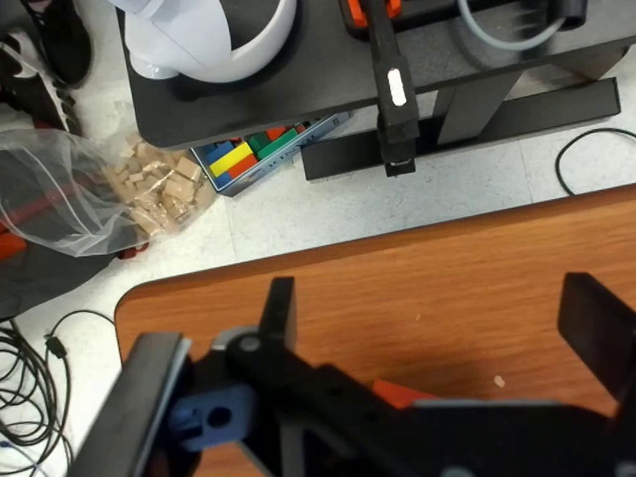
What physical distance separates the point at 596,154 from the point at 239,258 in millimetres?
732

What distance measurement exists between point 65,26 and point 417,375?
1.153m

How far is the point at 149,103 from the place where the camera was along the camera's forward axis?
319mm

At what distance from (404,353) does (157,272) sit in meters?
0.922

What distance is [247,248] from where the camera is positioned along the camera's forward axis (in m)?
1.046

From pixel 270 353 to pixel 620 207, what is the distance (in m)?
0.200

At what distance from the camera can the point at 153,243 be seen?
3.557 ft

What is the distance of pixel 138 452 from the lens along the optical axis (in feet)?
0.259

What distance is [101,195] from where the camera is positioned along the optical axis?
3.197 feet

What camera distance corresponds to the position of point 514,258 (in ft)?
0.779

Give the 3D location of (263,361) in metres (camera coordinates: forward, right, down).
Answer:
(0.106, -0.012, 0.026)

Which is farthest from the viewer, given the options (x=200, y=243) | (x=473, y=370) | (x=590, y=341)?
(x=200, y=243)

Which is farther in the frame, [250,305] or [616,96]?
[616,96]

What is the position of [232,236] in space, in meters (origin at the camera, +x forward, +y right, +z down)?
(1.052, -0.180, -0.004)

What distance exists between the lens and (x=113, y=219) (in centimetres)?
93.1

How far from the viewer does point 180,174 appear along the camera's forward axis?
1.023m

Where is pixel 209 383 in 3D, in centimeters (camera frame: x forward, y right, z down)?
(10.8, -2.3, 3.1)

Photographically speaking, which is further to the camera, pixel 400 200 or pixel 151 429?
pixel 400 200

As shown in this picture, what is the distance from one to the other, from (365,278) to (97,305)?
100.5 cm

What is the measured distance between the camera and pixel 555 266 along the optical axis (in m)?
0.234

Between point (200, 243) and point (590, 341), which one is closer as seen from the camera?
point (590, 341)

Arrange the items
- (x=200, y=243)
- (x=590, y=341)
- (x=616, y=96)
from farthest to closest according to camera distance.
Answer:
(x=200, y=243) > (x=616, y=96) > (x=590, y=341)

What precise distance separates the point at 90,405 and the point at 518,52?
1.146 meters
